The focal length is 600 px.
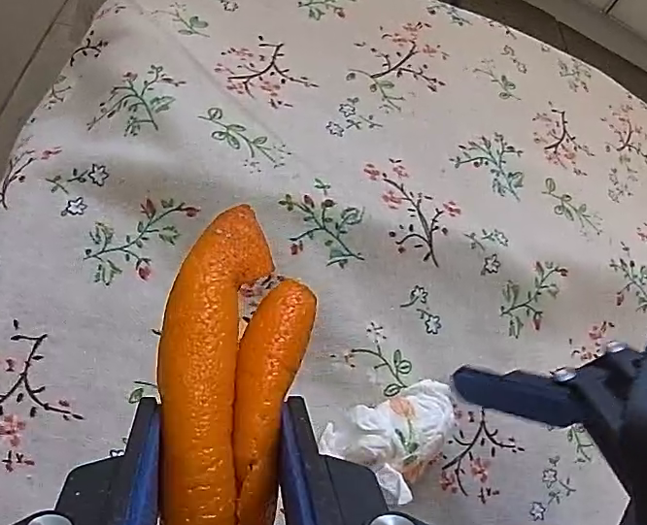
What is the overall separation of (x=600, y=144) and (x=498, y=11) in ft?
2.11

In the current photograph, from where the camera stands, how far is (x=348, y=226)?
0.27m

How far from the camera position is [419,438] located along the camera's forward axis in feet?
0.74

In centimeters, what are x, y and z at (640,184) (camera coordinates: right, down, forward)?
(23.8, -5.7, 40.0)

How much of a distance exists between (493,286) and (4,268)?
0.23 meters

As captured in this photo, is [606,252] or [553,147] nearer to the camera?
[606,252]

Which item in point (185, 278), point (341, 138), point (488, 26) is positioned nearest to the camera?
point (185, 278)

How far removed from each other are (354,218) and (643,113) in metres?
0.34

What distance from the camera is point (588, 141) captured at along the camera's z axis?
390 mm

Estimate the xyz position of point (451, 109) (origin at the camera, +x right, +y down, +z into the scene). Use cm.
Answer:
(7.8, -9.1, 34.6)

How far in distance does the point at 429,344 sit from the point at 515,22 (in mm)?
839

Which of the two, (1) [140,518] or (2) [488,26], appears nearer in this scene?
(1) [140,518]

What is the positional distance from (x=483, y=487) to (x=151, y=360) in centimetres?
16.0

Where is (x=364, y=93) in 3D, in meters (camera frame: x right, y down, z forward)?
(0.025, -0.095, 0.331)

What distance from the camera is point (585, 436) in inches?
11.43

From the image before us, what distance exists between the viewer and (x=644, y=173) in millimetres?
409

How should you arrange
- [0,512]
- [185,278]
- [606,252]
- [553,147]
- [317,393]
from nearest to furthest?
[185,278]
[0,512]
[317,393]
[606,252]
[553,147]

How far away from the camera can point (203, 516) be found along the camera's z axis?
9.8 centimetres

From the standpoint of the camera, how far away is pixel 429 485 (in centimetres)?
24.5

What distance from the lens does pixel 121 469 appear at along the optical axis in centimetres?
8.9

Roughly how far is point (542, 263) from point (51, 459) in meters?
0.26

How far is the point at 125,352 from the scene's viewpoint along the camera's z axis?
9.00 inches

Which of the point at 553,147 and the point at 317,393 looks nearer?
the point at 317,393
